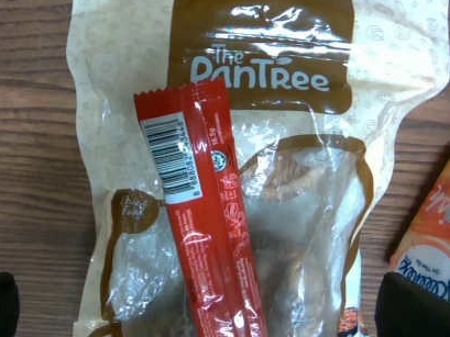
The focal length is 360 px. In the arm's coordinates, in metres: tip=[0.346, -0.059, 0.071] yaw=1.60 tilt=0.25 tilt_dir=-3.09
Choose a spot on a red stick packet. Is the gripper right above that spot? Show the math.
Red stick packet: pixel (207, 232)
Going straight down, the gripper lands at: (189, 231)
Offset right in the picture ≈ 0.007 m
Offset up in the picture ≈ 0.000 m
Picture right, in the arm's axes = (cos(yaw), sin(yaw)) = (cos(1.60), sin(1.60)) = (-0.029, 1.000)
Picture up, in the arm's axes = (-sin(yaw), cos(yaw)) = (-1.000, -0.029)
Move = offset right · picture right + offset up · picture up = 0.007 · (-0.029, 1.000) + 0.000 · (-1.000, -0.029) = (0.000, 0.007) m
Target = tip + move = (0.346, -0.059) + (0.000, 0.007) = (0.346, -0.052) m
Length of the move = √(0.000² + 0.007²) = 0.007 m
Lined up (within 0.02 m)? 0.007 < 0.02, so yes
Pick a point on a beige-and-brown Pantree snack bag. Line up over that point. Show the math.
Beige-and-brown Pantree snack bag: pixel (280, 89)
Going straight down, the gripper lands at: (189, 231)
Offset right in the picture ≈ 0.034 m
Offset up in the picture ≈ 0.053 m
Picture right, in the arm's axes = (cos(yaw), sin(yaw)) = (cos(1.60), sin(1.60)) = (-0.029, 1.000)
Picture up, in the arm's axes = (-sin(yaw), cos(yaw)) = (-1.000, -0.029)
Move = offset right · picture right + offset up · picture up = 0.034 · (-0.029, 1.000) + 0.053 · (-1.000, -0.029) = (-0.054, 0.032) m
Target = tip + move = (0.346, -0.059) + (-0.054, 0.032) = (0.292, -0.027) m
Length of the move = √((-0.054)² + 0.032²) = 0.063 m
Lined up already (within 0.02 m)? 0.063 ≥ 0.02, so no
